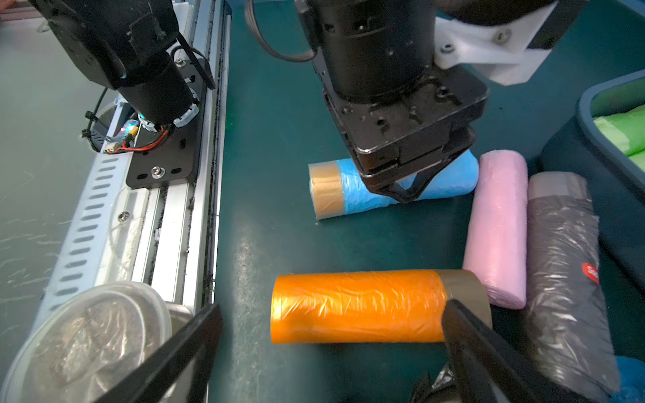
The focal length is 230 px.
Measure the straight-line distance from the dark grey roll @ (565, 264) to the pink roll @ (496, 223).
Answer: The pink roll @ (496, 223) lies at a distance from the dark grey roll @ (565, 264) of about 4.8 centimeters.
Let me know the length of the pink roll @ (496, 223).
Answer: End to end, the pink roll @ (496, 223) spans about 13.5 centimeters.
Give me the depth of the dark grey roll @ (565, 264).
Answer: From the lens, the dark grey roll @ (565, 264) is about 16.7 centimeters away.
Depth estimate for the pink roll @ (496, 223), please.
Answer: The pink roll @ (496, 223) sits 19.0 centimeters from the camera.
